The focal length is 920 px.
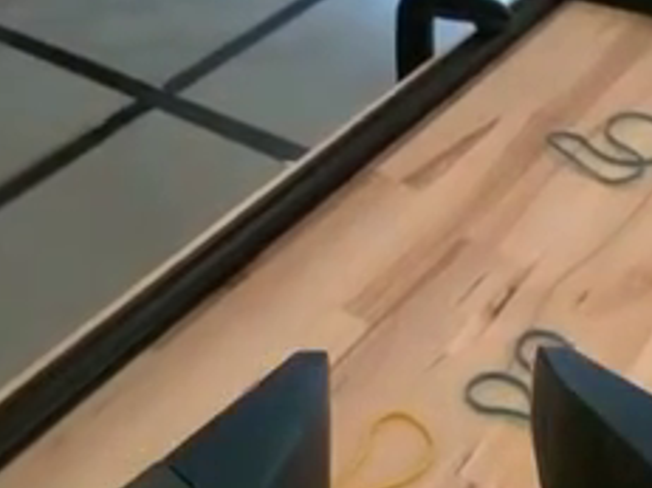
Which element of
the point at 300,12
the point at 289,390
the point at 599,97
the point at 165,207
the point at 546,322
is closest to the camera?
the point at 289,390

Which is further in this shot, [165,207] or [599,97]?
[165,207]

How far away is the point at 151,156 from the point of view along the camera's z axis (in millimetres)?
2274

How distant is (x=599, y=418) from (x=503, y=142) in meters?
0.571

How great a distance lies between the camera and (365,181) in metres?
0.619

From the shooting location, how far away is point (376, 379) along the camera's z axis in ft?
1.592

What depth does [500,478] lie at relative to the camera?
0.431 meters

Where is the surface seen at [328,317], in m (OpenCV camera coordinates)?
(0.002, 0.042, 0.525)

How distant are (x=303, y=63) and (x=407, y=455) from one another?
86.82 inches

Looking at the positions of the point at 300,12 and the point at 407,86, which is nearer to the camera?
the point at 407,86

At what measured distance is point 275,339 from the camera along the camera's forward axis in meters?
0.515

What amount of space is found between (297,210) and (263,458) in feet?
1.704

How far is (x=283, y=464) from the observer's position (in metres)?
0.075

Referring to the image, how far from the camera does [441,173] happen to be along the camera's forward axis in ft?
2.033

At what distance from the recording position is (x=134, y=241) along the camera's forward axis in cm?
201.9

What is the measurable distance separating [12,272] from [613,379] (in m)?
2.004

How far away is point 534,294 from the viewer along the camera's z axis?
1.713ft

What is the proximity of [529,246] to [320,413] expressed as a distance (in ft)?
1.564

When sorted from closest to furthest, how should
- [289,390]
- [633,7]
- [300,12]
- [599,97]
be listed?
[289,390]
[599,97]
[633,7]
[300,12]

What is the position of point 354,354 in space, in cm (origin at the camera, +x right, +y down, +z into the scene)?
(1.6, 6.0, 50.1)

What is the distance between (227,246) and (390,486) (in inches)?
7.52

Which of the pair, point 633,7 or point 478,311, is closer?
point 478,311

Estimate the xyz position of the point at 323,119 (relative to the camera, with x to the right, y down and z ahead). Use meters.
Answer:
(-0.005, -0.316, 2.330)
